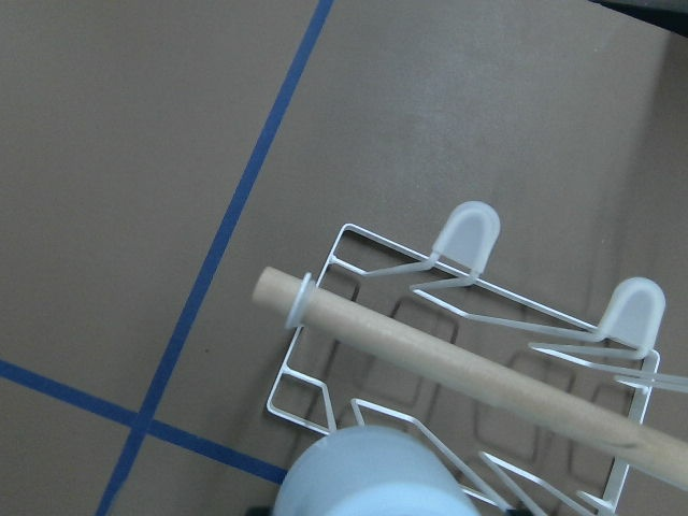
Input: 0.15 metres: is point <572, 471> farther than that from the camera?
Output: Yes.
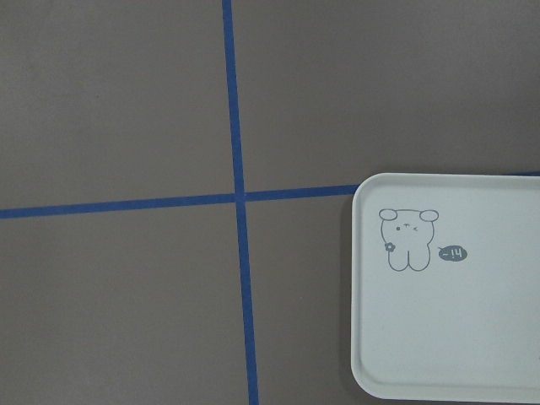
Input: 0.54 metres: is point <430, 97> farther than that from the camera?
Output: No.
